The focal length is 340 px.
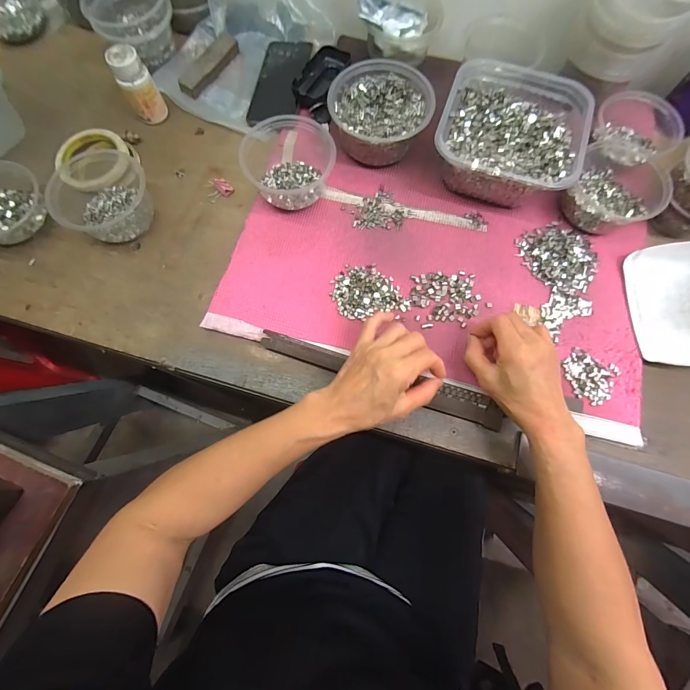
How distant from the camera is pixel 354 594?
0.412 meters

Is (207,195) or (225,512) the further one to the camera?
(207,195)

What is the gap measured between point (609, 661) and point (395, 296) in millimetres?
373

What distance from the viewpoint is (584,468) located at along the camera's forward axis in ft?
1.021

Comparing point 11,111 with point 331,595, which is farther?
point 11,111

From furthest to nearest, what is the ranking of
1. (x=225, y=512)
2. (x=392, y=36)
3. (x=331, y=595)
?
(x=392, y=36) > (x=331, y=595) > (x=225, y=512)

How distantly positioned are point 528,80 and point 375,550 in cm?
67.8

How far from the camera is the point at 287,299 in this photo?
0.428 metres

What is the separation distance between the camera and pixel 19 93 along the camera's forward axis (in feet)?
1.703

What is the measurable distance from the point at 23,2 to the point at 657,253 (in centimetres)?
103.0

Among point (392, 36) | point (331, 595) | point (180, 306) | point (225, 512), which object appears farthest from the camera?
point (392, 36)

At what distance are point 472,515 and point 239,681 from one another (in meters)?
0.371

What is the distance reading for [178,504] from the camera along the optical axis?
0.306 metres

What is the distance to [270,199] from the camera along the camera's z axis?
0.437m

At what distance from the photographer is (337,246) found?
44.8 cm

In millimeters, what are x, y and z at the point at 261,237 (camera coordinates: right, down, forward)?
(-110, -142, 446)

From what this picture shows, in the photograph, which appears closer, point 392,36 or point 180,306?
point 180,306

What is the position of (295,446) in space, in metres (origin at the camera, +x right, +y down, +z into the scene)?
(-0.047, 0.096, 0.318)

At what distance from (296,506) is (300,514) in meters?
0.017

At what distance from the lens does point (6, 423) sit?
56.7 centimetres

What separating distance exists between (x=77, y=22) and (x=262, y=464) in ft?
2.531

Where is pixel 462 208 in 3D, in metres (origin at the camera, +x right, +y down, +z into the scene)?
(0.161, -0.188, 0.463)

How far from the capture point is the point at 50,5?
579 mm
